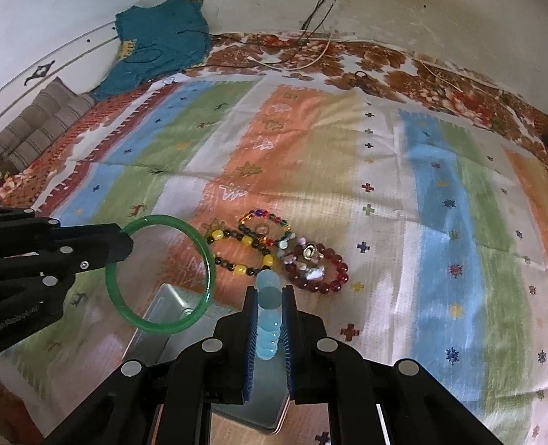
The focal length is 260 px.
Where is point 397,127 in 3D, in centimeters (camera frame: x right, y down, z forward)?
(26.6, -20.9, 49.6)

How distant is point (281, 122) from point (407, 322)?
16.53 inches

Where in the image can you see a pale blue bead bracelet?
[267,317]

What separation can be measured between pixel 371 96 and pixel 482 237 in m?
0.46

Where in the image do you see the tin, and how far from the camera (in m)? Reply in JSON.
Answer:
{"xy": [159, 311], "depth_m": 0.218}

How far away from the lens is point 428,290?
0.904 ft

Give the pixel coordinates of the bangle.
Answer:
[205,290]

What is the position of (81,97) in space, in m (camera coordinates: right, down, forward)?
(-0.630, -0.420, 0.612)

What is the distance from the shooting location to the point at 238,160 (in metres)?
0.43

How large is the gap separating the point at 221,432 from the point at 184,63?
95.8cm

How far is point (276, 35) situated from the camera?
81.6 cm

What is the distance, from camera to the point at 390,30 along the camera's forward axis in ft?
2.22

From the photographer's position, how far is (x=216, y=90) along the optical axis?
611mm

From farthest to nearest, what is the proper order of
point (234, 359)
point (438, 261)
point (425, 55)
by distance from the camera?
1. point (425, 55)
2. point (438, 261)
3. point (234, 359)

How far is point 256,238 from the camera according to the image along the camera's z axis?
0.33m

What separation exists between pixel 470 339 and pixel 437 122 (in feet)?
1.71

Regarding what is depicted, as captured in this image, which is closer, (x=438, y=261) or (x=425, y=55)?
(x=438, y=261)

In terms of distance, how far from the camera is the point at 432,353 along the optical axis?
0.747 ft

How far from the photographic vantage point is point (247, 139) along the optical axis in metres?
0.46

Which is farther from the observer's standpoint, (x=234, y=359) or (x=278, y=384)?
(x=278, y=384)
